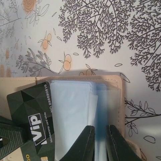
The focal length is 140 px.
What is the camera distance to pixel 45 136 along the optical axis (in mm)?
143

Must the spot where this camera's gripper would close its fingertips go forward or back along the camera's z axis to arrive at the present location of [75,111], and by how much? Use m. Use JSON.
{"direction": "forward", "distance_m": 0.020}

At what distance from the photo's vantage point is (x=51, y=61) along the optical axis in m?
0.157

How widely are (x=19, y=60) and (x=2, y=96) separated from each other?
0.236ft

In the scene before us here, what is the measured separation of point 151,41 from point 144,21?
0.013 meters

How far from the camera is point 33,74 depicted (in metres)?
0.193

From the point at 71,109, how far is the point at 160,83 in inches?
2.79

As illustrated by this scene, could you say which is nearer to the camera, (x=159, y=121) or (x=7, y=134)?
(x=159, y=121)

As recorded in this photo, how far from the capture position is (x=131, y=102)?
0.086m

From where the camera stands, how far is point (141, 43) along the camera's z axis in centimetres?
8.0

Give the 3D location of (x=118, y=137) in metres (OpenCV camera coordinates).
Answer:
(0.019, 0.029, 0.071)

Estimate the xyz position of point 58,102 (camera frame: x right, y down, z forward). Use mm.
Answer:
(-18, 19, 130)

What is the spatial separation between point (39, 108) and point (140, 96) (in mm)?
99

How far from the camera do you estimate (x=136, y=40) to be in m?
0.082

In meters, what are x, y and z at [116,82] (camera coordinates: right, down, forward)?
(0.024, 0.001, 0.093)

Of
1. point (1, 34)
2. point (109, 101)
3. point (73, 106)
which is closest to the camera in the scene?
point (109, 101)

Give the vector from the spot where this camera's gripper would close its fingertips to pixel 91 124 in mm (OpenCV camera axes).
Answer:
(-7, -4, 6)

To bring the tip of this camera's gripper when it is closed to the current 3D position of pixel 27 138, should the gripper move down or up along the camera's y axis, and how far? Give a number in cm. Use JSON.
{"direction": "down", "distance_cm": 2.3}

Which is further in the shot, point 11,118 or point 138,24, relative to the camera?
point 11,118

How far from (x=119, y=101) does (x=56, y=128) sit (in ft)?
0.230

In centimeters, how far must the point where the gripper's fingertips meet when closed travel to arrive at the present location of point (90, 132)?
1.7

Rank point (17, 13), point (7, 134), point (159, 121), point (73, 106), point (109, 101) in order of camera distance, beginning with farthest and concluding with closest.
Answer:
point (17, 13) → point (7, 134) → point (73, 106) → point (109, 101) → point (159, 121)

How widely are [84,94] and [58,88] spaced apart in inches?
1.23

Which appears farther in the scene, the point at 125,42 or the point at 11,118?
the point at 11,118

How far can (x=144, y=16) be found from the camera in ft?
0.254

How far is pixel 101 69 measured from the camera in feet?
0.343

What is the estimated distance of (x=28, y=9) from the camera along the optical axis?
0.637 feet
